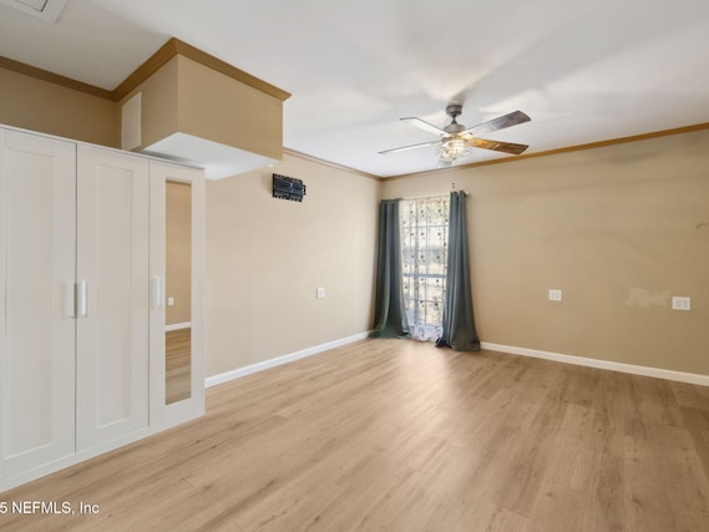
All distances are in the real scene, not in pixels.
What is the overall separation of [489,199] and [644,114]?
188cm

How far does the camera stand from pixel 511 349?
4539 mm

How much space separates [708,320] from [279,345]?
4.53 m

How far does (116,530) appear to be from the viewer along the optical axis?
1646 mm

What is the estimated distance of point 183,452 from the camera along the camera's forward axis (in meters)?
2.29

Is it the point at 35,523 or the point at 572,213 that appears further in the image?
the point at 572,213

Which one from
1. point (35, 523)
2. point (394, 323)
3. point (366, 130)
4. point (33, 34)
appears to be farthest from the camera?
point (394, 323)

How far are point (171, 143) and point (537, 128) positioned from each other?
11.0 feet

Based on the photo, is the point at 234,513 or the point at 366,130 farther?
the point at 366,130

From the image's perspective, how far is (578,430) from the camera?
2.54m

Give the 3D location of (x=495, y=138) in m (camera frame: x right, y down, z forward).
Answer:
(1.55, -1.40, 3.74)

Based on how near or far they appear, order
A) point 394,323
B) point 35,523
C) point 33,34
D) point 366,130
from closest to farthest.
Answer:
point 35,523 → point 33,34 → point 366,130 → point 394,323

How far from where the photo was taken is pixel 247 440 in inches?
96.0

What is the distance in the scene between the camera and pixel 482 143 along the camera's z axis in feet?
9.52

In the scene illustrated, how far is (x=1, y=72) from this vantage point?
230cm

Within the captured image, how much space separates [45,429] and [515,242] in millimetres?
4853

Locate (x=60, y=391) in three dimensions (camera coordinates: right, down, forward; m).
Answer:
(-1.79, 0.77, 2.12)

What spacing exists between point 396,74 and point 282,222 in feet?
7.37

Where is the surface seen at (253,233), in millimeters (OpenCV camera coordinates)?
(-1129, -364, 3854)

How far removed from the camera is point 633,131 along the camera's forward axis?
351 cm

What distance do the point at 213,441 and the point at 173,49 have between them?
2.61m

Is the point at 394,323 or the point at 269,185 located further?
the point at 394,323

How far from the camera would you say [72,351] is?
7.11 feet
